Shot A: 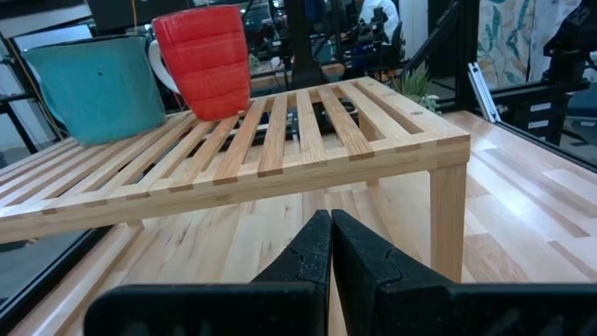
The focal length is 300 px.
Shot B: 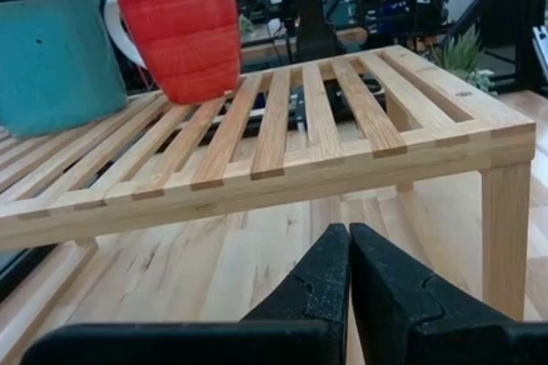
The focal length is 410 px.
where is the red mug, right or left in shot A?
left
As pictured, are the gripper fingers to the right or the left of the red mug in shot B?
right
